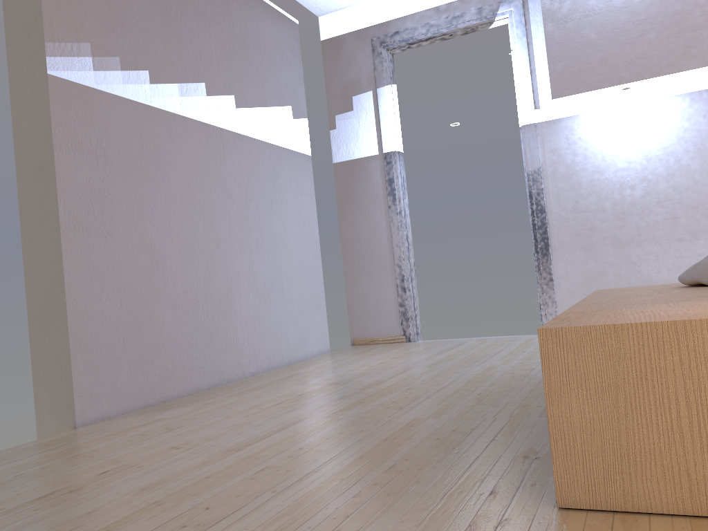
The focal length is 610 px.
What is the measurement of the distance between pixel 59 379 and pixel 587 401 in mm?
1945

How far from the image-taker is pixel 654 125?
11.5 feet

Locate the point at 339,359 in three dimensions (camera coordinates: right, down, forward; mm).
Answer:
(-86, 549, 3564)

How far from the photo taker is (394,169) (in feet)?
13.8

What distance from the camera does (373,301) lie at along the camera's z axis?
428 centimetres

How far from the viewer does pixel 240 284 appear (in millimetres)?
3225

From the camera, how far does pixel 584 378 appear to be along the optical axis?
3.33 ft

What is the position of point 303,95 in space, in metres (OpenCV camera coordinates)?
(-0.34, -1.13, 4.07)

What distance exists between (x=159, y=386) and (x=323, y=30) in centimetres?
291

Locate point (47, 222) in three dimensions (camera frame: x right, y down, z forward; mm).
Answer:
(-1142, -158, 2284)

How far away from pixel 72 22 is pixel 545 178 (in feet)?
8.85

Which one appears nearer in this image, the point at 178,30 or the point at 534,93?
the point at 178,30

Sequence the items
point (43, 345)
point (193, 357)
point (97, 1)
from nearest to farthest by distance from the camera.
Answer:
point (43, 345), point (97, 1), point (193, 357)

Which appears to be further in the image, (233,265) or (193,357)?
(233,265)

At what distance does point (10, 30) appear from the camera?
93.0 inches

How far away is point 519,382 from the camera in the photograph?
89.2 inches

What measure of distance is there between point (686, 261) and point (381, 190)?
6.32 feet

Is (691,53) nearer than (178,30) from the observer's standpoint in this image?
No

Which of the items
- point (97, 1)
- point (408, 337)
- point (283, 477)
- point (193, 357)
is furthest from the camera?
point (408, 337)

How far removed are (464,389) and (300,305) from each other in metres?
1.70

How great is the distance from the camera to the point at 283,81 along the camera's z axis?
386 cm

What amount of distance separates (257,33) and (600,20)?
1.96 meters

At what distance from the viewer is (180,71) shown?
117 inches
